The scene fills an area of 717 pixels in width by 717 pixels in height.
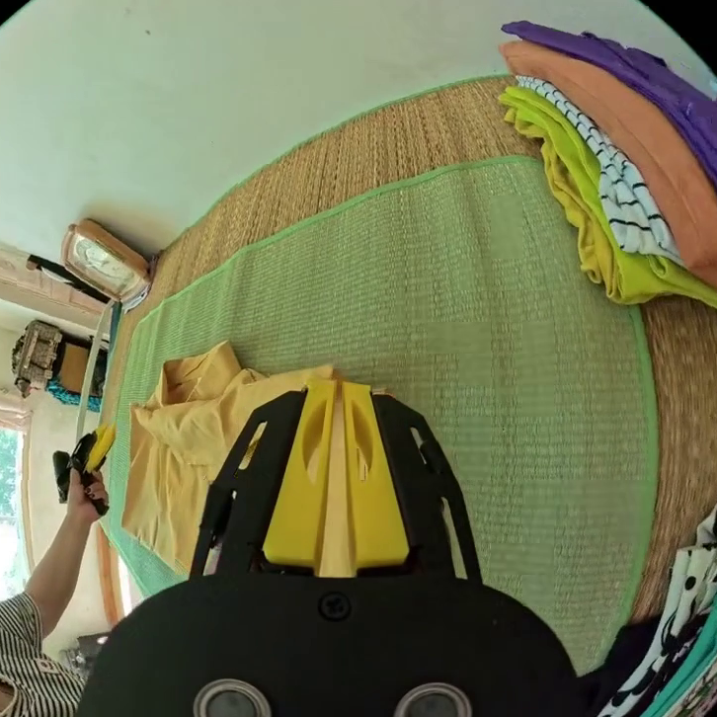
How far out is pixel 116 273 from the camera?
0.78 meters

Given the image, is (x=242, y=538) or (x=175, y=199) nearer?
(x=242, y=538)

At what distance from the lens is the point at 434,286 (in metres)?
0.27

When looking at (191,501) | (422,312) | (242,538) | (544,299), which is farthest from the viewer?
(191,501)

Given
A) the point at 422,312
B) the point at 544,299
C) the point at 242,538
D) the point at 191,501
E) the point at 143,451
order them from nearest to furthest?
the point at 242,538, the point at 544,299, the point at 422,312, the point at 191,501, the point at 143,451

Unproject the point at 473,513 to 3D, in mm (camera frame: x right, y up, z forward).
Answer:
(98, -125, 196)

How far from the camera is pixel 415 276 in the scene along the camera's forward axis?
0.29 metres

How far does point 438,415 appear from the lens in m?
0.24

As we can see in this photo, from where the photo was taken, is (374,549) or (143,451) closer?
(374,549)

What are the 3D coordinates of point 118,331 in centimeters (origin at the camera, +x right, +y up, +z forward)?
(-107.0, 15.7, 95.0)

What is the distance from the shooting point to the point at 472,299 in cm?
25.0

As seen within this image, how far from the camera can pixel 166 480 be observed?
436 millimetres

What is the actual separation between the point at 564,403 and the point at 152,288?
1.10m

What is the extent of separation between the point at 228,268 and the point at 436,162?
410mm

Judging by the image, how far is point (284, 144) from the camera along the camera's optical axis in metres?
0.51

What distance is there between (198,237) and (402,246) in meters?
0.64

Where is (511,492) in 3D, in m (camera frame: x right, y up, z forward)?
(0.127, -0.104, 0.189)

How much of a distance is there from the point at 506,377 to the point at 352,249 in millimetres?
242

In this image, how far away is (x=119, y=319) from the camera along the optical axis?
3.172 ft

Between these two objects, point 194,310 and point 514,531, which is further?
point 194,310

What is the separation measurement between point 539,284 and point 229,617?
290 mm

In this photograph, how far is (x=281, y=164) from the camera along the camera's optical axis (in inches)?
20.49

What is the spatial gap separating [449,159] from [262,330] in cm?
35.9
